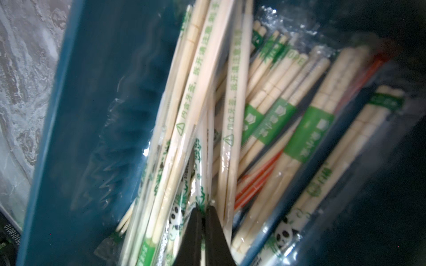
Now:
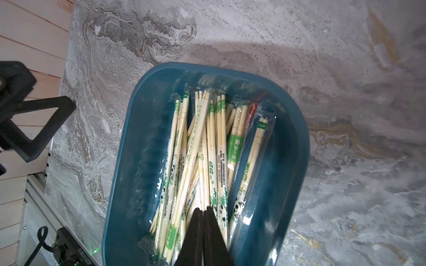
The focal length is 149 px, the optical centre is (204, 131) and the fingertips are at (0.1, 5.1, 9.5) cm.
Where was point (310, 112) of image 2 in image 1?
out of view
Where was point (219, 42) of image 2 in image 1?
out of view
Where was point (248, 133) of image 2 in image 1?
[343, 113]
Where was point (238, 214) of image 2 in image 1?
[288, 246]
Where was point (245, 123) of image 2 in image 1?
[349, 89]
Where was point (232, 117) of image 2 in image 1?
[322, 73]
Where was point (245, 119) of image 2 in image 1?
[353, 80]
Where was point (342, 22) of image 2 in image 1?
out of view
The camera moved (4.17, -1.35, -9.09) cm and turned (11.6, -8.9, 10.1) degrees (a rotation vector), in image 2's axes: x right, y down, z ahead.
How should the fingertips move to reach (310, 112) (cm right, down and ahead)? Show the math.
In image 1: out of view, so can't triangulate
Depth by eye: about 14.5 cm
Right of the camera = (x - centre x) * depth / focal length = (310 - 204) * 14.5 / 149 = 10.3 cm
Down from the camera = (y - centre y) * depth / focal length = (112 - 131) * 14.5 / 149 = -1.8 cm
From the fingertips = (right, down, depth) - fingertips = (10.3, -1.8, 14.5) - (0.1, 5.1, 9.5) = (10.2, -6.9, 5.0) cm
Would the fingertips close on that exact spot? no
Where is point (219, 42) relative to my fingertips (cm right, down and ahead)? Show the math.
In image 1: out of view, so can't triangulate
Depth by eye: about 18.6 cm
Right of the camera: about 1.9 cm
Down from the camera: about -10.3 cm
From the fingertips = (right, down, depth) - fingertips = (1.9, -10.3, 18.6) - (0.1, 5.1, 9.5) = (1.8, -15.4, 9.1) cm
Would the fingertips close on that exact spot? no
